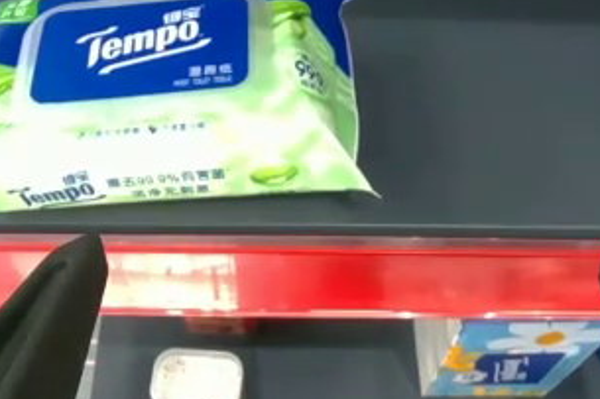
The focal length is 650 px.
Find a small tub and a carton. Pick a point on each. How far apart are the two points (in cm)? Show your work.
Small tub: pixel (197, 382), depth ~ 66.8 cm
Carton: pixel (498, 350), depth ~ 61.3 cm
Gap in the image plane ~ 29.8 cm
Depth gap = 66.8 - 61.3 = 5.5 cm
Distance = sqrt(gap in the image plane**2 + depth gap**2) = sqrt(29.8**2 + 5.5**2) = 30.3 cm
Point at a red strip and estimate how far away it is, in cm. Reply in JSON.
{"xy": [331, 278], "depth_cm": 32.4}
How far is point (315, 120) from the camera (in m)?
0.280
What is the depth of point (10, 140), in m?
0.280
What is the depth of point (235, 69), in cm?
28.2
